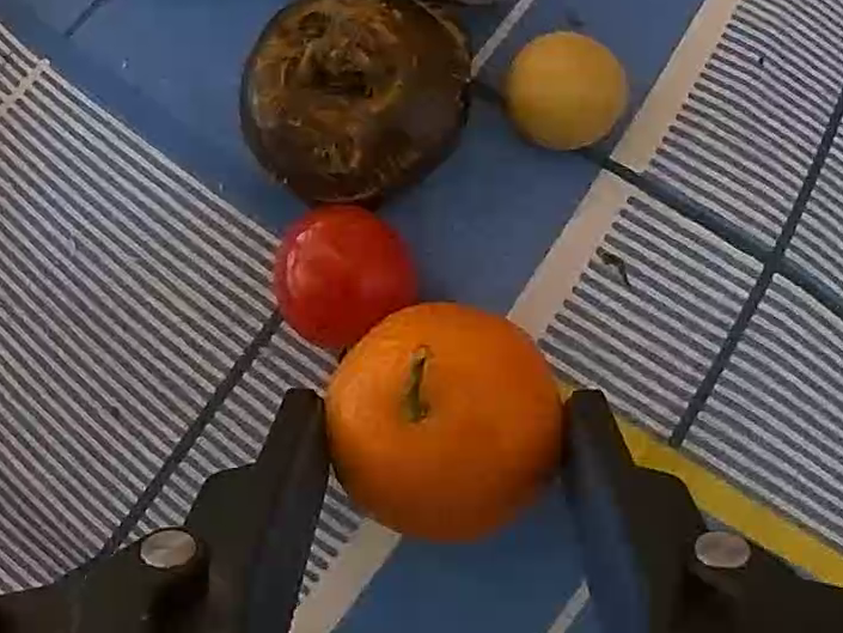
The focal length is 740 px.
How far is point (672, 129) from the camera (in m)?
0.153
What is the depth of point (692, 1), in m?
0.163
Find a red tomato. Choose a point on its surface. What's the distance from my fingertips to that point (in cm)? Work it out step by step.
Where the fingertips would meet: pixel (450, 414), depth ≈ 12.9 cm
Red tomato: pixel (343, 275), depth ≈ 12.6 cm
Ahead = object depth - fingertip depth = 12.6 - 12.9 = -0.3 cm
Right of the fingertips ≈ -1.9 cm
Down from the fingertips ≈ -2.5 cm
Distance = sqrt(ahead^2 + right^2 + down^2) = sqrt((-0.3)^2 + (-1.9)^2 + (-2.5)^2) = 3.2 cm
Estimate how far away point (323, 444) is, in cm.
10.8
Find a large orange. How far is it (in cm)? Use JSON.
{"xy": [445, 419], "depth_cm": 10.3}
